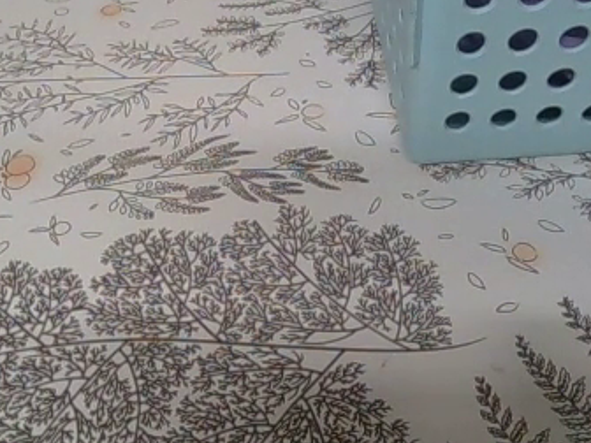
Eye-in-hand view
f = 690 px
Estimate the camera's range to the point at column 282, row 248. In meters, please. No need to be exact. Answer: 0.22
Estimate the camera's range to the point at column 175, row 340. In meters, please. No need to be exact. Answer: 0.20
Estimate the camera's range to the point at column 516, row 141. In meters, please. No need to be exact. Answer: 0.22
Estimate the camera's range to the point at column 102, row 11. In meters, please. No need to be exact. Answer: 0.31
